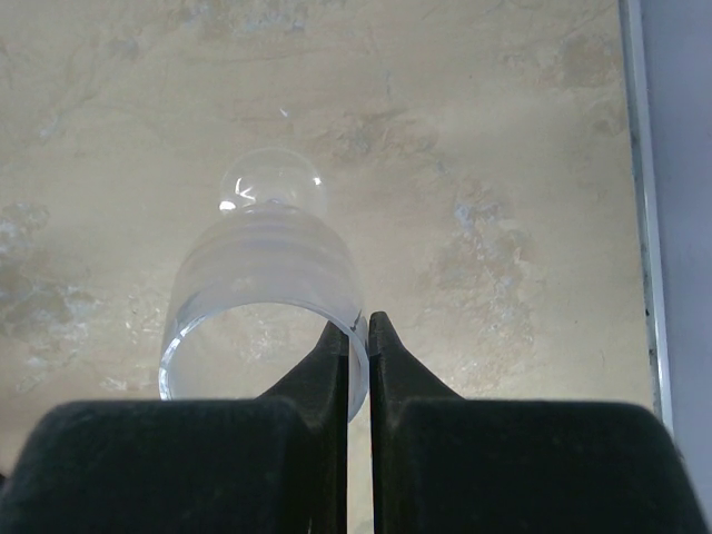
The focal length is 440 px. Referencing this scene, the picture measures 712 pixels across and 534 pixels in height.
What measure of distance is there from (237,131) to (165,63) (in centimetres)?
7.8

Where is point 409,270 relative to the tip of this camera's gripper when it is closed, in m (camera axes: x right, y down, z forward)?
(0.042, -0.018, 0.236)

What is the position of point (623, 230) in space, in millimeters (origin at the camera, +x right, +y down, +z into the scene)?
(232, -38, 386)

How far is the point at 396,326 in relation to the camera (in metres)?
0.393

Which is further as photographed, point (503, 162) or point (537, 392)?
point (537, 392)

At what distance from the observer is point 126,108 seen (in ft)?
1.172

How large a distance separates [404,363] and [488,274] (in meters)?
0.309

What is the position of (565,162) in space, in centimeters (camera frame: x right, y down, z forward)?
(17.5, -9.5, 37.5)

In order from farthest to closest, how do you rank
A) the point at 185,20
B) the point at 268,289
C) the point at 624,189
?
1. the point at 624,189
2. the point at 185,20
3. the point at 268,289

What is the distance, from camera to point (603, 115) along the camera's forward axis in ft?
1.214

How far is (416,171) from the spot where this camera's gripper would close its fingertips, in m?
0.249

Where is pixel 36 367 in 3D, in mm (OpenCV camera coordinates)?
(-295, 85, 389)

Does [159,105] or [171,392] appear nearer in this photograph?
[171,392]

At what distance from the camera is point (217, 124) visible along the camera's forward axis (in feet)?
1.186

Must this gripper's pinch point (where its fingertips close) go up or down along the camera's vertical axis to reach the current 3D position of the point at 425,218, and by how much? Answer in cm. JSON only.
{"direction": "up", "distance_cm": 6.3}

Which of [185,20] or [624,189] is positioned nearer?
[185,20]

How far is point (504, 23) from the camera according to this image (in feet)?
1.169

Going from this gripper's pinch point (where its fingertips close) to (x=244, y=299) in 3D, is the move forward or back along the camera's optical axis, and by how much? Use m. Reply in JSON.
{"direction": "back", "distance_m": 0.033}

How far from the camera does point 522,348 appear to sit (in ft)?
1.313

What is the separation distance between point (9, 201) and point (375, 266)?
0.316 metres

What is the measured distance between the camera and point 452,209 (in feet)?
1.241

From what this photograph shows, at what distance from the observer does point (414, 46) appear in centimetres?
35.7

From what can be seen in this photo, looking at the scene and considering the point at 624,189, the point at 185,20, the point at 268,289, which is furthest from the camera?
the point at 624,189

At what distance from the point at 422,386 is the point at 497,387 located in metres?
0.351

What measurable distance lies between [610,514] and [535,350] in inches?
15.81

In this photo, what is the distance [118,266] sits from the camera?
0.377 metres

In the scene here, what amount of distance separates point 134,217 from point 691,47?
48.1 cm
